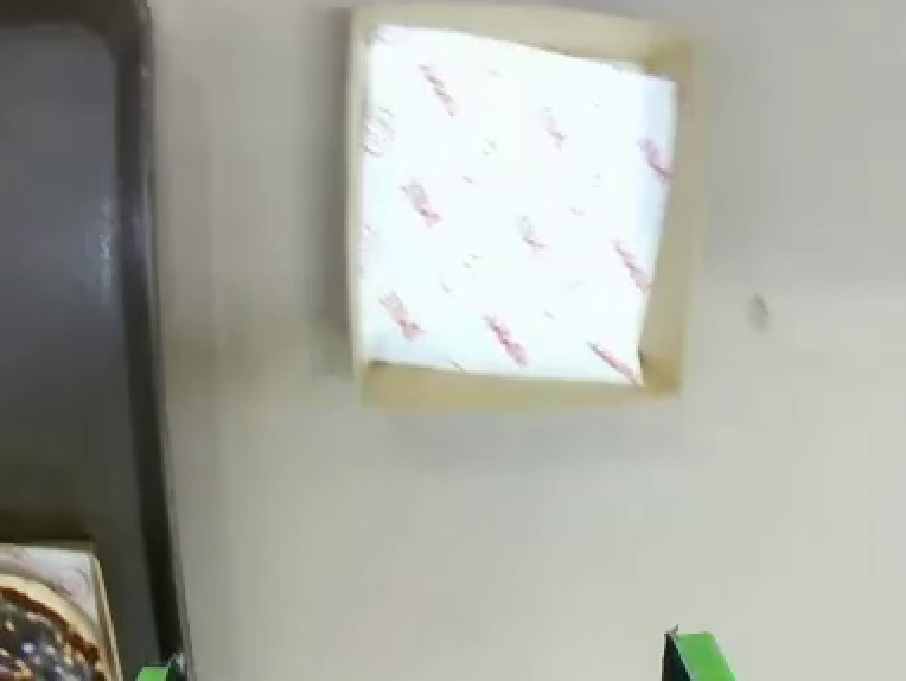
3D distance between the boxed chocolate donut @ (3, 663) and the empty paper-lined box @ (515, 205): 11 in
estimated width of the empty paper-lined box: 5 in
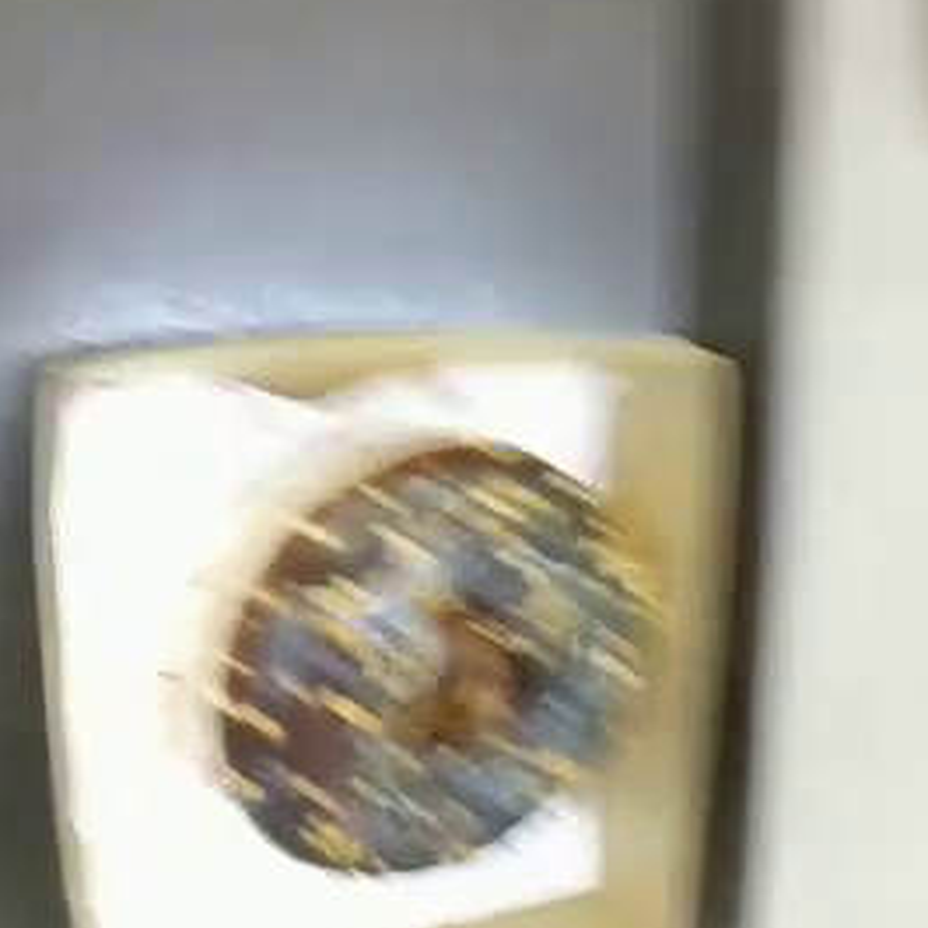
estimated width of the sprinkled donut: 4 in
